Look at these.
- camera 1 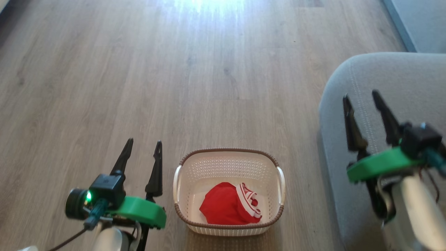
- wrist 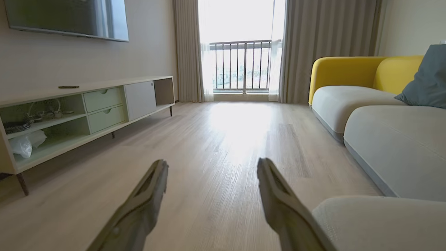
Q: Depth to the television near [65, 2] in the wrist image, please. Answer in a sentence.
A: The television near [65, 2] in the wrist image sits 1.55 meters from the camera.
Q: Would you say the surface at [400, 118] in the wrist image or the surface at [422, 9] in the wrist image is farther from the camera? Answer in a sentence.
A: Of the surface at [400, 118] in the wrist image and the surface at [422, 9] in the wrist image, the more remote from the camera is the surface at [422, 9] in the wrist image.
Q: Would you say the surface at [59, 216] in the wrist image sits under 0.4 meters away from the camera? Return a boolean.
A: false
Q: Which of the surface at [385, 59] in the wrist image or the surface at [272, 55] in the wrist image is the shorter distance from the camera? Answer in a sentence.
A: Between the surface at [385, 59] in the wrist image and the surface at [272, 55] in the wrist image, the one more in the foreground is the surface at [385, 59] in the wrist image.
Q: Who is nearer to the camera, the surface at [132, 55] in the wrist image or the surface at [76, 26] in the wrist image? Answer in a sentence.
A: Between the surface at [132, 55] in the wrist image and the surface at [76, 26] in the wrist image, the lens is nearest to the surface at [76, 26] in the wrist image.
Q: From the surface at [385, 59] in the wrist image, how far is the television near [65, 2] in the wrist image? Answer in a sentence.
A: The surface at [385, 59] in the wrist image and the television near [65, 2] in the wrist image are 2.86 meters apart.
